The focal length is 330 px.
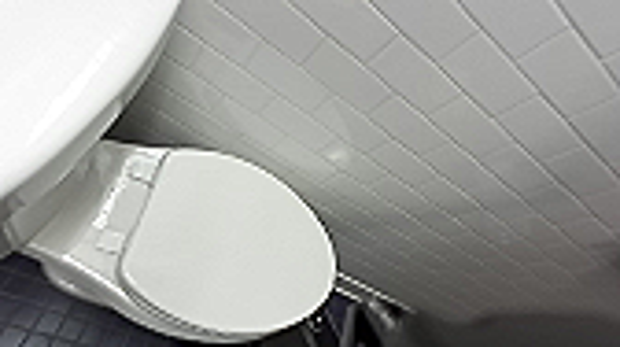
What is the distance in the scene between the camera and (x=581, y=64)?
469 mm

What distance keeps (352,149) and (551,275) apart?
2.429 feet

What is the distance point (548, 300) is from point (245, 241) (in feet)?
3.325

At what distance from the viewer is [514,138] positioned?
23.42 inches

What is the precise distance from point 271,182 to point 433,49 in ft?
1.451

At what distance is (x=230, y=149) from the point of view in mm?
787

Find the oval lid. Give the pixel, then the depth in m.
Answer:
[223,245], 0.661 m

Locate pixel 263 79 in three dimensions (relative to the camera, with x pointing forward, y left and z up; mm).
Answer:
(602, 76, 188)

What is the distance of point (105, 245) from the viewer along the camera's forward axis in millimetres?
561

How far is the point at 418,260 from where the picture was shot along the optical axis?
1.048 meters

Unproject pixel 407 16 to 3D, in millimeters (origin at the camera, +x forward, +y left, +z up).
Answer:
(465, -144, 234)

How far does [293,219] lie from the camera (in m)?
0.782

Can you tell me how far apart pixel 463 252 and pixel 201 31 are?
2.876 ft

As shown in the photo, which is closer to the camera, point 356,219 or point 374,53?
point 374,53

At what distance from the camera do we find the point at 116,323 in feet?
2.908

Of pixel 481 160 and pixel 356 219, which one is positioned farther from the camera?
pixel 356 219

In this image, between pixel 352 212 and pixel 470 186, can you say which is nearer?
pixel 470 186

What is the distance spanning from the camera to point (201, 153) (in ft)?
2.333
